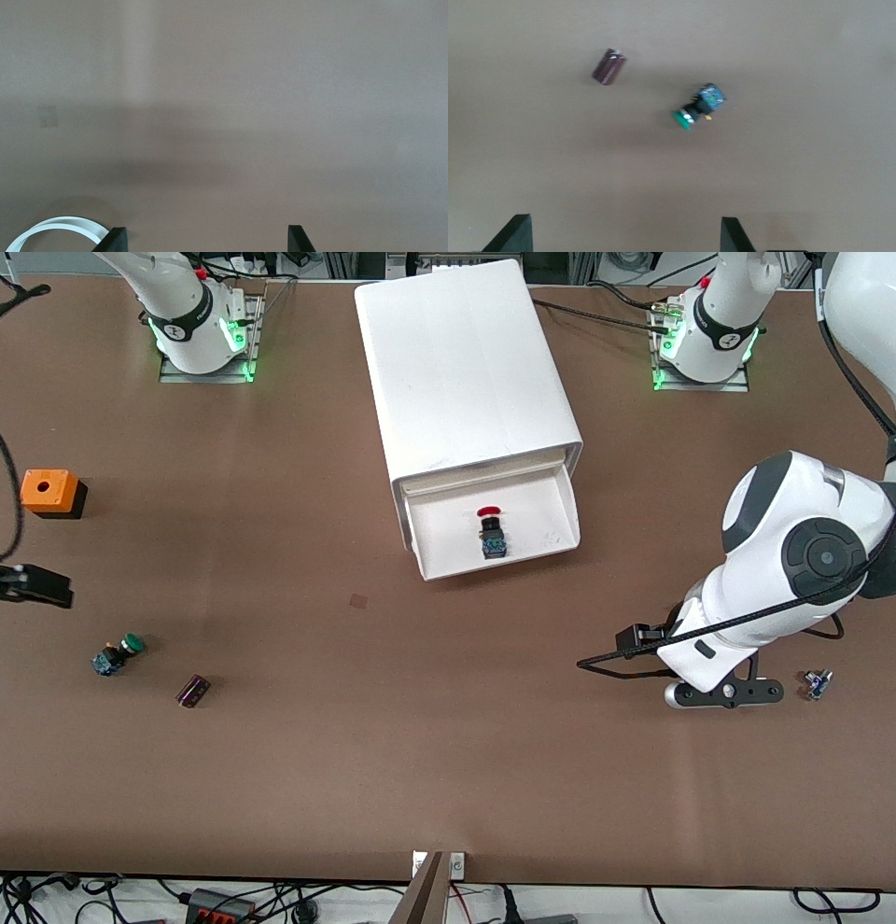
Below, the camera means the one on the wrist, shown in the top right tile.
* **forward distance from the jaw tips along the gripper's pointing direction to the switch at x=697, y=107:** 33.6cm
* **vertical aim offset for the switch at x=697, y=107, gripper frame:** 1.8cm up
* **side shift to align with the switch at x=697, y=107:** 8.7cm right
